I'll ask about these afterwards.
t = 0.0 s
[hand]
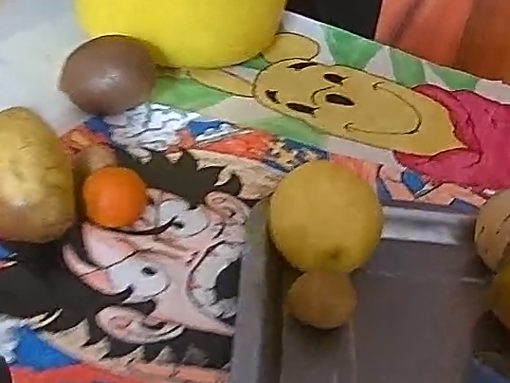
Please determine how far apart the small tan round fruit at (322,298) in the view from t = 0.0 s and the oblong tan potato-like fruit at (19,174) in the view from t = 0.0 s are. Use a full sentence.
The small tan round fruit at (322,298) in the view from t = 0.0 s and the oblong tan potato-like fruit at (19,174) in the view from t = 0.0 s sit about 15 centimetres from each other.

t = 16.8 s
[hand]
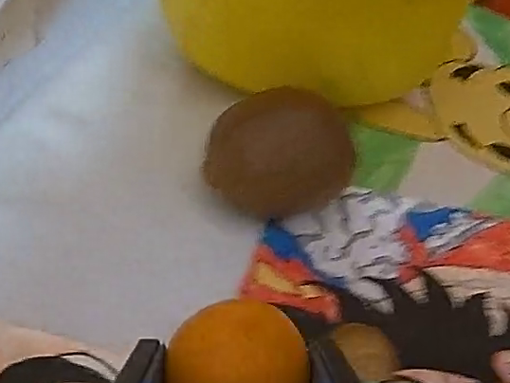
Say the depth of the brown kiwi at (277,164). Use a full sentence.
The depth of the brown kiwi at (277,164) is 28 centimetres.

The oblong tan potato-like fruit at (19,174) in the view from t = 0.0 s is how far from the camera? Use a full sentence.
The oblong tan potato-like fruit at (19,174) in the view from t = 0.0 s lies at roughly 31 centimetres from the camera.

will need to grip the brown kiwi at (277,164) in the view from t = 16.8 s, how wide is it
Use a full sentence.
For the brown kiwi at (277,164) in the view from t = 16.8 s, the width is 6 centimetres.

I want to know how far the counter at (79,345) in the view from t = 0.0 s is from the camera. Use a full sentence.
From the lens, the counter at (79,345) in the view from t = 0.0 s is about 28 centimetres away.

